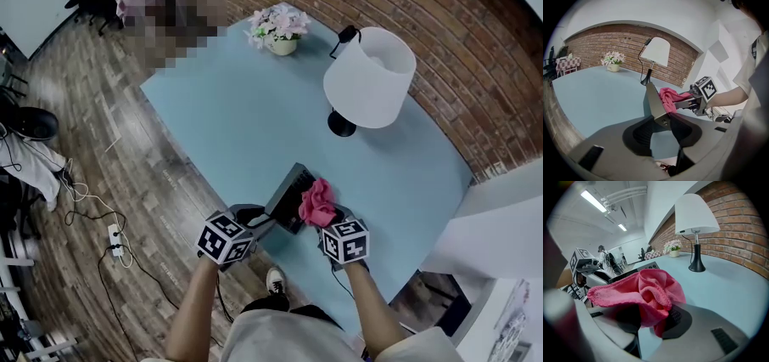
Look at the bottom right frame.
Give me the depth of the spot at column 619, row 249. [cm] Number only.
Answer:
371.6
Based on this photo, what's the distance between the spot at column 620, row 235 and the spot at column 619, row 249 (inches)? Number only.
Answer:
43.3
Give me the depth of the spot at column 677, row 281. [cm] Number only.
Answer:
21.6
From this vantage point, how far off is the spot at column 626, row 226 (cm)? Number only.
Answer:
271.4
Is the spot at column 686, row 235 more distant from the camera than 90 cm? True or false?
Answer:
False
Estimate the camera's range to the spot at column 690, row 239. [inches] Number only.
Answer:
22.0
